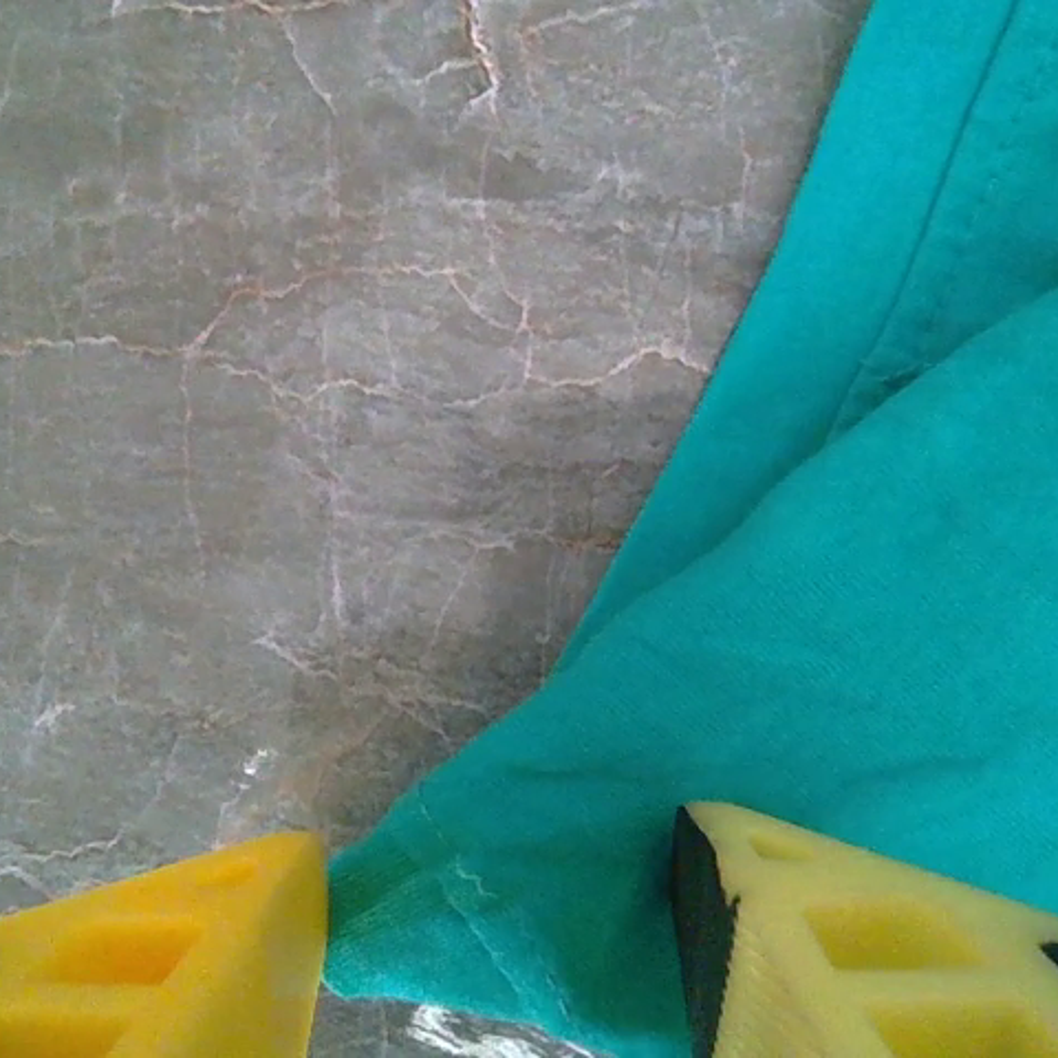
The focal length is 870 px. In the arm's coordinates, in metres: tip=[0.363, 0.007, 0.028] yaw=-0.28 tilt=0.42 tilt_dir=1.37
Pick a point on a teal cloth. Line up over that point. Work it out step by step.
Teal cloth: at (895, 618)
Going straight down, the gripper lands at: (497, 841)
Gap right in the image ≈ 0.044 m
Gap up in the image ≈ 0.025 m
Image right, in the arm's axes = (cos(yaw), sin(yaw)) = (cos(-0.28), sin(-0.28)) = (0.961, -0.276)
Image up, in the arm's axes = (-sin(yaw), cos(yaw)) = (0.276, 0.961)
Move = gap right × image right + gap up × image up = 0.044 × (0.961, -0.276) + 0.025 × (0.276, 0.961) = (0.049, 0.012) m
New position = tip + move = (0.363, 0.007) + (0.049, 0.012) = (0.412, 0.019) m
Distance to move = √(0.049² + 0.012²) = 0.050 m
Lined up already (within 0.02 m)? 0.050 ≥ 0.02, so no
